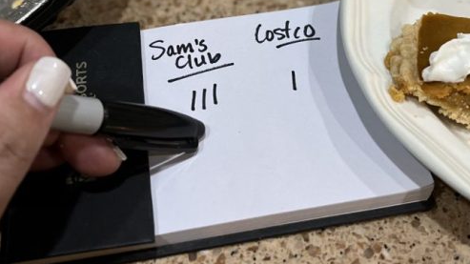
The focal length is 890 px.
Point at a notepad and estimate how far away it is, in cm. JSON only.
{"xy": [244, 148], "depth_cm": 33.6}
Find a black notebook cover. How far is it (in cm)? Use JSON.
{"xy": [76, 197], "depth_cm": 32.0}
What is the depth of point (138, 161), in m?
0.33
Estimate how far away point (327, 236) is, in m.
0.33
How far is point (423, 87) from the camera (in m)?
0.33
